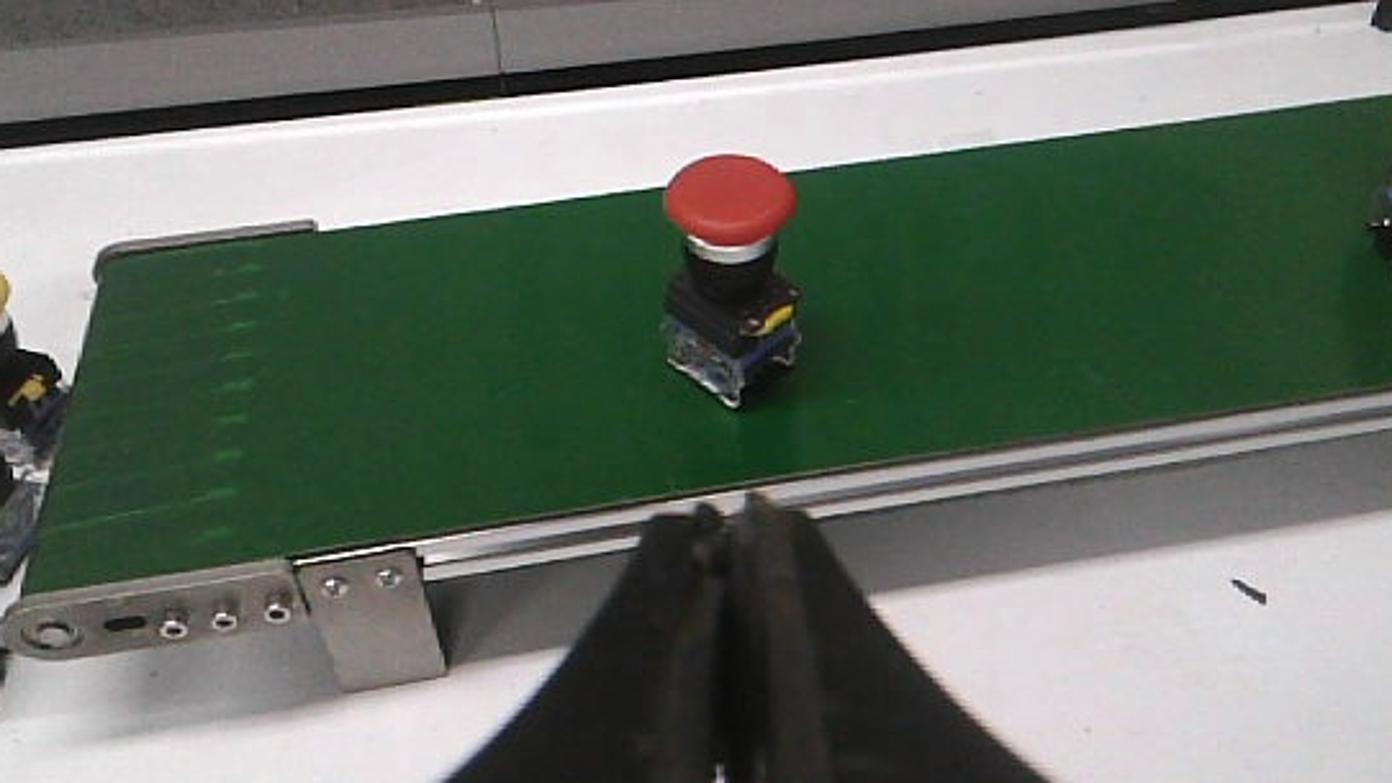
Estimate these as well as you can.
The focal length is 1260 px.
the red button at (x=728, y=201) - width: 0.04 metres.
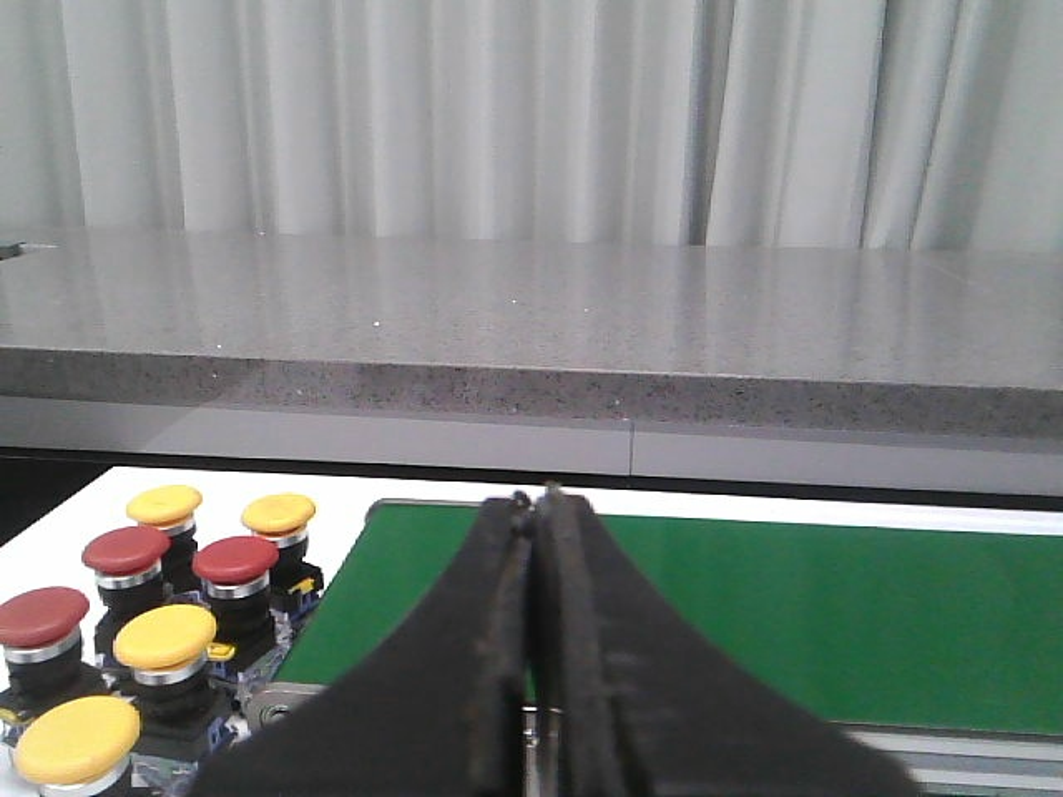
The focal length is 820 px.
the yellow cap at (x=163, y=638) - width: 0.04 metres.
